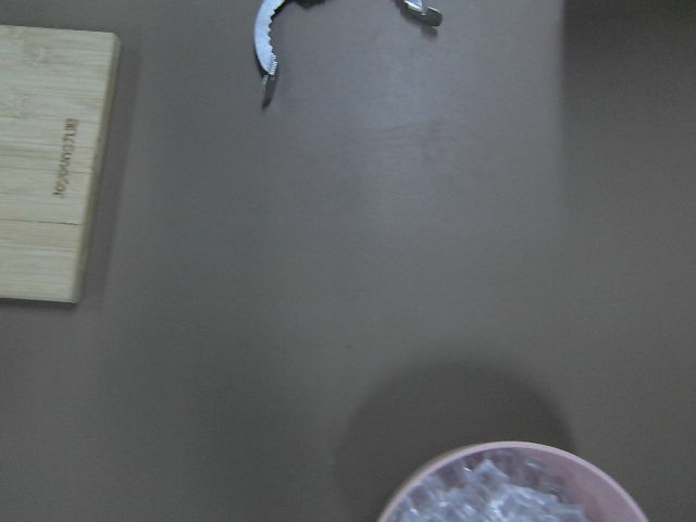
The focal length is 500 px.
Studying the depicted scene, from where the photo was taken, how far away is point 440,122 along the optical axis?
0.456 m

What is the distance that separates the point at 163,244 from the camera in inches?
17.03

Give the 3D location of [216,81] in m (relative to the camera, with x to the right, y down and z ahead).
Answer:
(-0.120, -0.162, 0.457)

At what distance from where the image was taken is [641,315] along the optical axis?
434 mm

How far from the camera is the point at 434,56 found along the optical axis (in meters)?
0.466

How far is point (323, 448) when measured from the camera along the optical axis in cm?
41.0

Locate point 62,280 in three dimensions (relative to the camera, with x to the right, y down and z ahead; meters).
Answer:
(-0.234, 0.017, 0.411)

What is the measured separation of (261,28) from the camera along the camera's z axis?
45.6 cm

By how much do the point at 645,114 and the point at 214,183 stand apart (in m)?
0.397

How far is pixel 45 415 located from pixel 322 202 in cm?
28.8

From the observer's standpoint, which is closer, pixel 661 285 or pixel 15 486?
pixel 15 486

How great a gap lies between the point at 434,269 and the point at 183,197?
0.747ft

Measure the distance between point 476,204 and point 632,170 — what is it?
0.147 m

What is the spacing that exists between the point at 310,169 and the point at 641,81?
12.56 inches

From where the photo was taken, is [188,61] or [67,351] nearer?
[67,351]

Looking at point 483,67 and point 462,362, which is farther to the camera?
point 483,67

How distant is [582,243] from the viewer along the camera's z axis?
0.442 meters

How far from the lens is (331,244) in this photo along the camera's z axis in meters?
0.437

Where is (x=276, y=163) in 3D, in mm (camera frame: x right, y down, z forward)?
(-64, -85, 446)

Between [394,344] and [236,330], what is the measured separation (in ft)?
0.438

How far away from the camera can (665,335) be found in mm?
432
